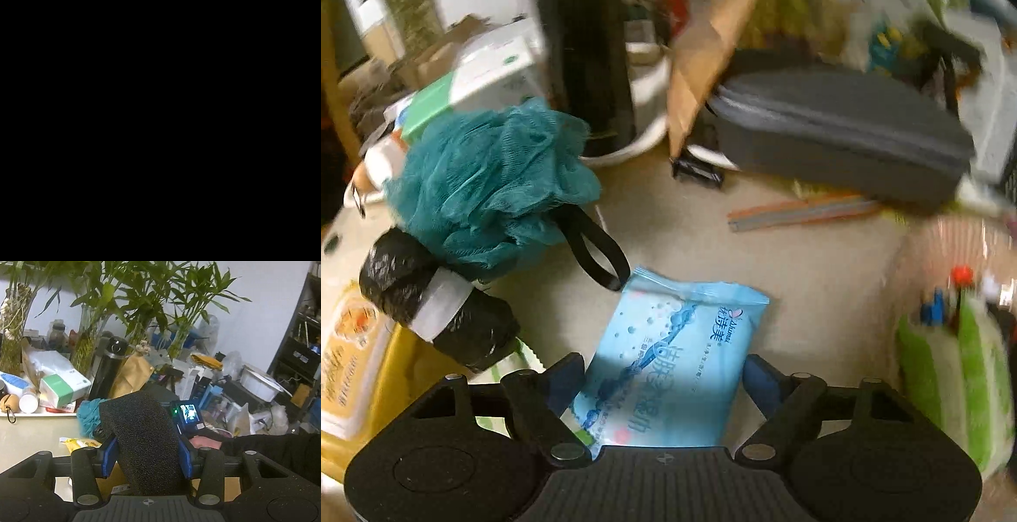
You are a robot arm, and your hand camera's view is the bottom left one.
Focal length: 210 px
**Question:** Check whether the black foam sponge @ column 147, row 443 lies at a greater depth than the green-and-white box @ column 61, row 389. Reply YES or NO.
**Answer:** NO

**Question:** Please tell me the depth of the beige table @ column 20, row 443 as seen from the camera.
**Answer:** 378 millimeters

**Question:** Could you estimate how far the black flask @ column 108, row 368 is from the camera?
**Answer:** 575 millimeters

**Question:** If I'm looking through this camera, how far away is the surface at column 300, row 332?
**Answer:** 1156 millimeters

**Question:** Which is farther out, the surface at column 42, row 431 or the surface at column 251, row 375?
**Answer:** the surface at column 251, row 375

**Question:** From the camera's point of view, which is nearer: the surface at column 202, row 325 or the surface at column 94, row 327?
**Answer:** the surface at column 94, row 327

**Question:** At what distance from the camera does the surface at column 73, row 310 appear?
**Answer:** 1015 millimeters

